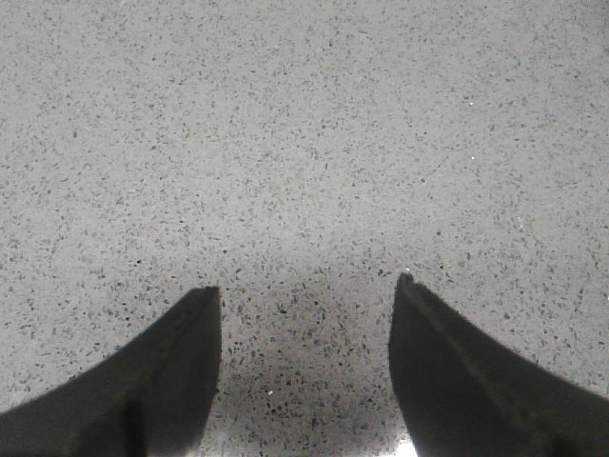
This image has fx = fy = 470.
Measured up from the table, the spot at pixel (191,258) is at 0.0 centimetres.
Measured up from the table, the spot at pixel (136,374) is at 16.7 centimetres.
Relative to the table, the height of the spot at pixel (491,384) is 17.2 centimetres.
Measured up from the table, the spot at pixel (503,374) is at 17.0 centimetres.
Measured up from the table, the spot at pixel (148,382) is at 16.8 centimetres.
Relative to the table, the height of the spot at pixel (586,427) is 18.1 centimetres.
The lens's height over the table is 24.9 centimetres.
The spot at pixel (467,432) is 16.3 centimetres above the table.
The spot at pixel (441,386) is 15.5 centimetres above the table.
